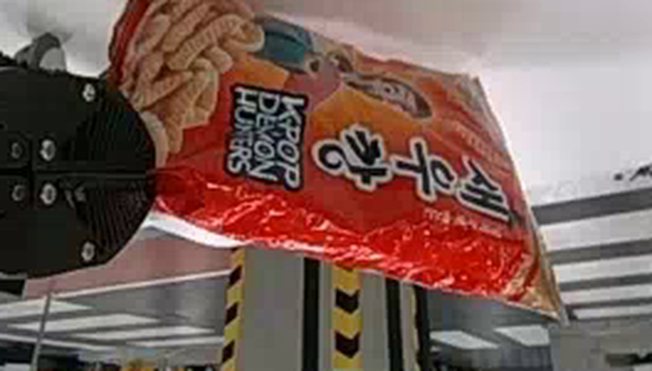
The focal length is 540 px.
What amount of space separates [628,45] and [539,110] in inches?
3.29

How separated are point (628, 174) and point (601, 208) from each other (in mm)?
428

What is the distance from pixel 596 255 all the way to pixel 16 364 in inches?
387.23

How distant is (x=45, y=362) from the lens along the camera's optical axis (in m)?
10.090

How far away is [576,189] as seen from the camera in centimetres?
248.7

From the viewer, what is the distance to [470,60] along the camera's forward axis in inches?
13.90

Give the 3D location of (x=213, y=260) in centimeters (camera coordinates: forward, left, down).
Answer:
(376.7, 78.9, 52.6)

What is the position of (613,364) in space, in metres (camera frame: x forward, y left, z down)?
(8.319, -4.417, 2.754)

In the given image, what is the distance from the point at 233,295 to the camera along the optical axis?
272.0cm

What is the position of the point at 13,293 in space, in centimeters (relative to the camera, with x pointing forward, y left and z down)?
(318.1, 186.3, 64.0)

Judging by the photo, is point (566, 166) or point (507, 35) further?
point (566, 166)

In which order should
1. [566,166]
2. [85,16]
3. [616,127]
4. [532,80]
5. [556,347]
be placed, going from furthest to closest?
[556,347] → [566,166] → [616,127] → [532,80] → [85,16]

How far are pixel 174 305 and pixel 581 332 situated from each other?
4.423m

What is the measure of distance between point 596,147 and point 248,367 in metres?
2.327

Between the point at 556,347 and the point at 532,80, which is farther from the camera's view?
the point at 556,347

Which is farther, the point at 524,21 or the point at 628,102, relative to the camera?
the point at 628,102

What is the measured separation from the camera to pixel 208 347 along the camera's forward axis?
345.24 inches

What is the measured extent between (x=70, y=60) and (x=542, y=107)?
34.1cm

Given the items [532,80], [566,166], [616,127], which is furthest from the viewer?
[566,166]

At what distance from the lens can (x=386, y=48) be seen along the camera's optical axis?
34.2 cm

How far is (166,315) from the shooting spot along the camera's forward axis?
5944 millimetres

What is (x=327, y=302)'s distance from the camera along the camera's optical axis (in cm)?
246.1

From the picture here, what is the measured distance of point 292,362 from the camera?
2433 mm
